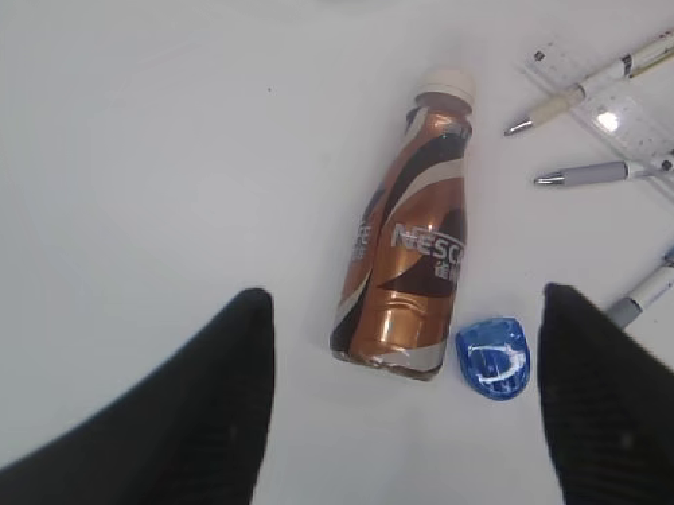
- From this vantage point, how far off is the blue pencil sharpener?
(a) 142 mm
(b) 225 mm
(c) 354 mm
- c
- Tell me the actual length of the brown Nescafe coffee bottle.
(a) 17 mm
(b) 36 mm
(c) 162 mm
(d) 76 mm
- c
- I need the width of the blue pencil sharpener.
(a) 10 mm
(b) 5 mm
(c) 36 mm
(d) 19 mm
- c
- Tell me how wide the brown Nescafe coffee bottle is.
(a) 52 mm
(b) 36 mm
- a
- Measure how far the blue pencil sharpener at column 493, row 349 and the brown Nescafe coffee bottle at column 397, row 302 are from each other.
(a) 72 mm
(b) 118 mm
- a
